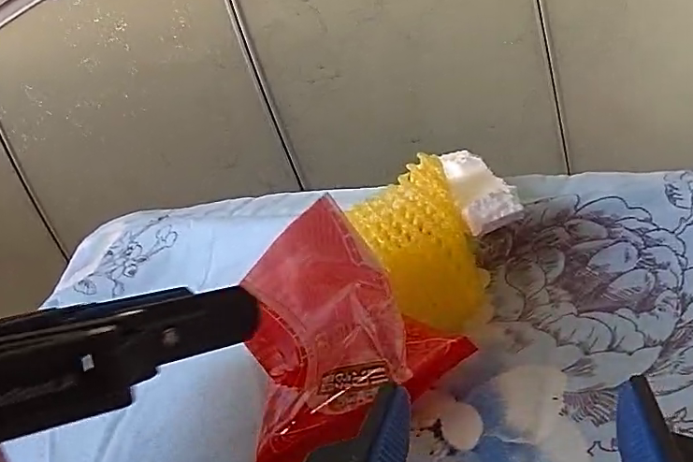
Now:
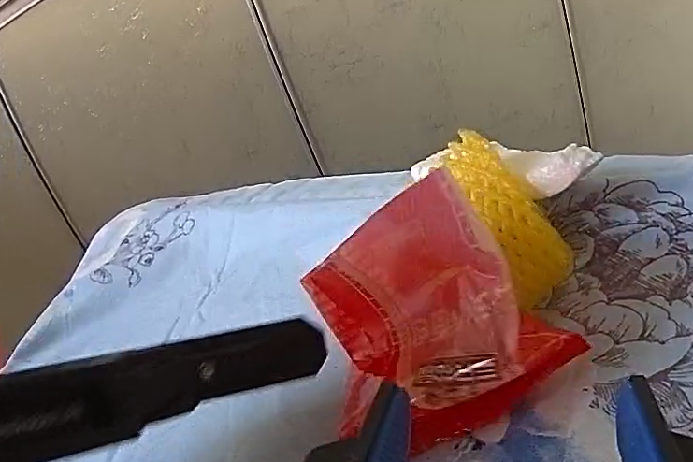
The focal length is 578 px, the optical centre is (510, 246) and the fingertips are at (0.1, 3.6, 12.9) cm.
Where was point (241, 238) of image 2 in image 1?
[222, 251]
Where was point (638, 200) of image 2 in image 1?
[607, 216]
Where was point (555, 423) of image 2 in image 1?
[525, 430]
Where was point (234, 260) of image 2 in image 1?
[215, 272]
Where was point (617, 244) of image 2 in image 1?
[587, 258]
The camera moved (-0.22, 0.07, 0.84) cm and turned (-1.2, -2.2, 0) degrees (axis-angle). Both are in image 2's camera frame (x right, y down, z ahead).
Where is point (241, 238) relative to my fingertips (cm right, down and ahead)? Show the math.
In image 1: (222, 251)
Lens distortion: too large to triangulate
Estimated depth: about 30.2 cm
Right of the camera: about -15.2 cm
Down from the camera: about -0.5 cm
From the fingertips = (right, down, depth) - fingertips = (-15.2, -0.5, 30.2) - (0.1, 3.6, 12.9) = (-15.3, -4.1, 17.3) cm
Between the fingers? no
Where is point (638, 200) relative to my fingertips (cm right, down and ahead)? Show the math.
In image 1: (607, 216)
Lens distortion: small
Without the rotation = (607, 216) rotated by (1.2, 2.2, 0) degrees = (630, 204)
Parallax in x = 630 - 638 = -8 px, too small to triangulate
Estimated depth: about 23.9 cm
Right of the camera = (x - centre x) * depth / focal length = (638 - 510) * 23.9 / 578 = 5.3 cm
Down from the camera = (y - centre y) * depth / focal length = (200 - 246) * 23.9 / 578 = -1.9 cm
From the fingertips = (right, down, depth) - fingertips = (5.3, -1.9, 23.9) - (0.1, 3.6, 12.9) = (5.2, -5.5, 11.0) cm
Between the fingers? no
